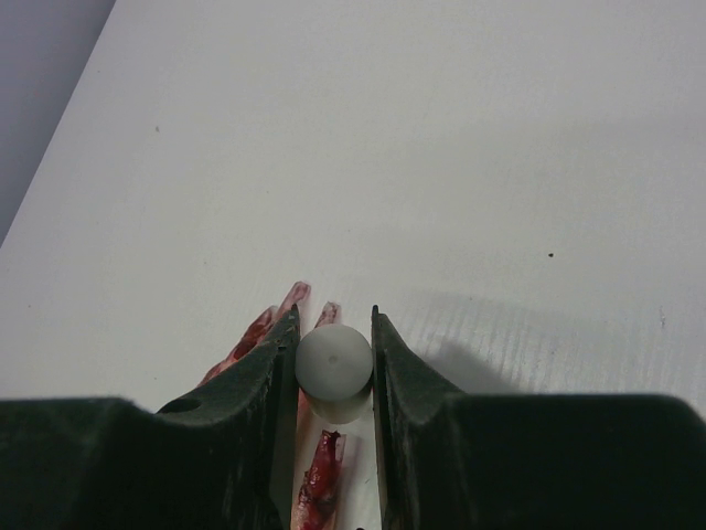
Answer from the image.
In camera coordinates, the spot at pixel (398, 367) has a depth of 9.6 centimeters.
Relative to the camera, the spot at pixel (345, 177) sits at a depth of 22.4 centimeters.
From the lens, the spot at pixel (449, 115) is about 20.2 centimeters away.
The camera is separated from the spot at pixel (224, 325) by 23.9 centimeters.
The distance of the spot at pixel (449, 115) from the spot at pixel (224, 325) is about 15.9 centimeters.
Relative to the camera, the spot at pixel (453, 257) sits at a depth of 17.8 centimeters.
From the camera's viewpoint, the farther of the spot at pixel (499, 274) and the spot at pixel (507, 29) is the spot at pixel (507, 29).
